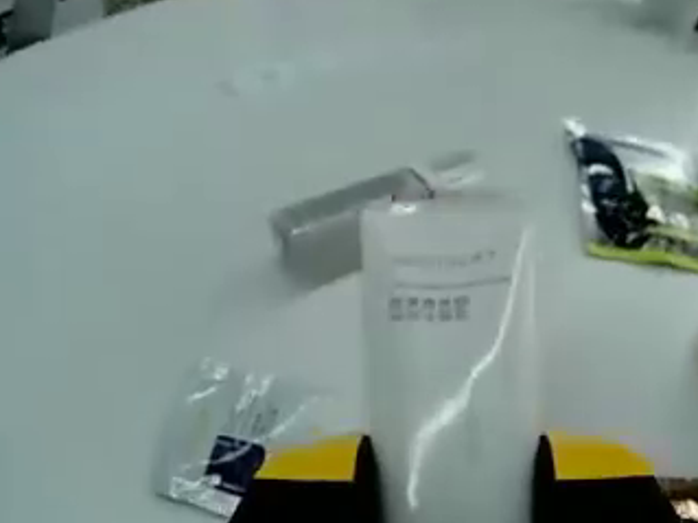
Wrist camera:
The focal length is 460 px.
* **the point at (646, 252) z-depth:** 23.2 centimetres
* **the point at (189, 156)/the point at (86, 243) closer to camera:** The point at (86, 243)
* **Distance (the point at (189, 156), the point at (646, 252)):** 31.7 centimetres
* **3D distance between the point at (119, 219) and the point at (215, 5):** 58.1 centimetres
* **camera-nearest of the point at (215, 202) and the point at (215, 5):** The point at (215, 202)
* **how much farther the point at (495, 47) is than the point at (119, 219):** 21.2 centimetres
